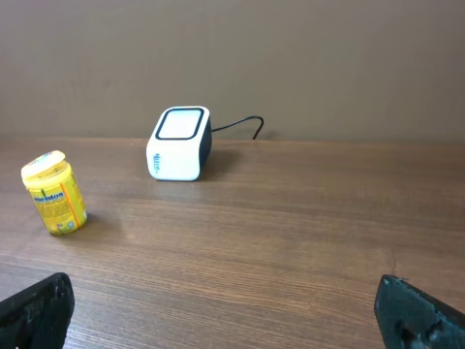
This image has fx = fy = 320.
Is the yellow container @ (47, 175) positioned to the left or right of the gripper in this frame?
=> Left
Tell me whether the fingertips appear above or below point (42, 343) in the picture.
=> Above
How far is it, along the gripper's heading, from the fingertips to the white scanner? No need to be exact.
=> 41cm
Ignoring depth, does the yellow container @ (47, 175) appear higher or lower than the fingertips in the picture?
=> Higher
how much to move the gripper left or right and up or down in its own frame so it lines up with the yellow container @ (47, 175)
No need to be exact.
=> Left 22cm and down 9cm
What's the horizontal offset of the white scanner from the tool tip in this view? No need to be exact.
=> Left 7cm
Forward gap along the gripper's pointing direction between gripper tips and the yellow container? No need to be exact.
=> 27cm
